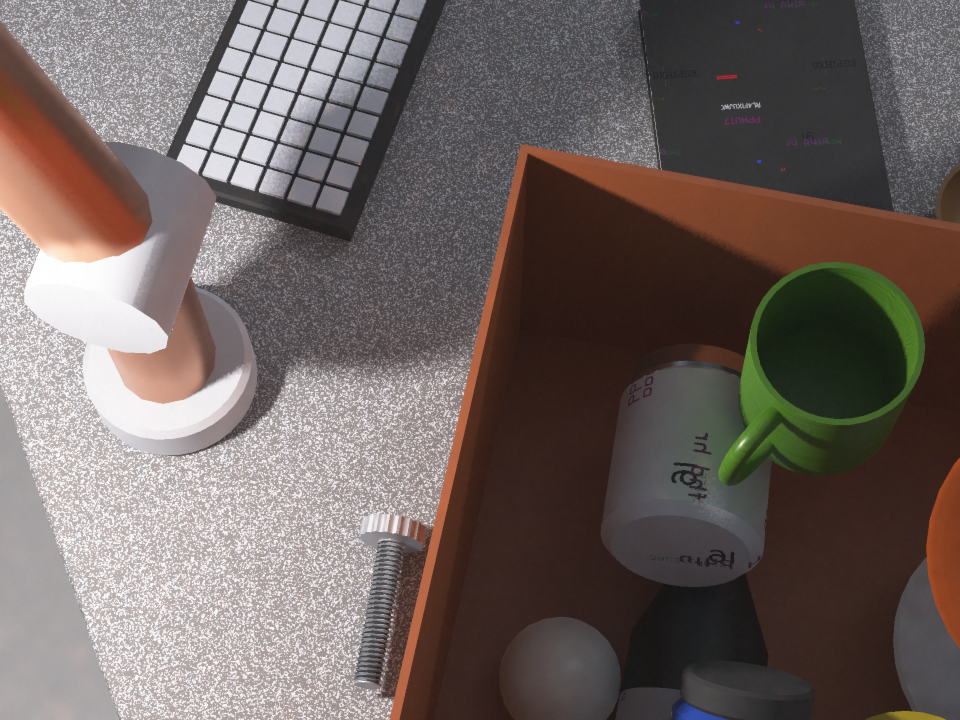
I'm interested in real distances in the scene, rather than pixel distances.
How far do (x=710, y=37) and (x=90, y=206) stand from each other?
483 mm

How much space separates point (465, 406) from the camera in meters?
0.848

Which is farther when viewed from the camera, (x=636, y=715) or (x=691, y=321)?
(x=691, y=321)

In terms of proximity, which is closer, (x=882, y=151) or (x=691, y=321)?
(x=691, y=321)

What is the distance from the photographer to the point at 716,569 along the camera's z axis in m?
0.942

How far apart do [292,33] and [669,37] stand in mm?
247

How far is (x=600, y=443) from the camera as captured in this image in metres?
1.072

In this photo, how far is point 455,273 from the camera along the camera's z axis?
1.120m

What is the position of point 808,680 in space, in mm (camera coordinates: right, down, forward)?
(186, 182, 1015)

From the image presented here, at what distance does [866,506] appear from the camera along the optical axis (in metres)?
1.056

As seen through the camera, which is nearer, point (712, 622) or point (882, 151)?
point (712, 622)

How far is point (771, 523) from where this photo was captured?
3.451 feet

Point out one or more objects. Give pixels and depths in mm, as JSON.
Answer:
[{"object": "jar", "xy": [679, 470], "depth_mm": 913}, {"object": "ball", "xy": [560, 672], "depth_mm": 950}]

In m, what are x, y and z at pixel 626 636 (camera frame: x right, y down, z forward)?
(0.084, 0.158, 1.025)

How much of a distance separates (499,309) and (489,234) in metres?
0.224

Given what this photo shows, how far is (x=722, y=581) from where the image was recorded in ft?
3.121

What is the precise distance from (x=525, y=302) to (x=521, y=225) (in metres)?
0.117

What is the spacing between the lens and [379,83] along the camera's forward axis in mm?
1154
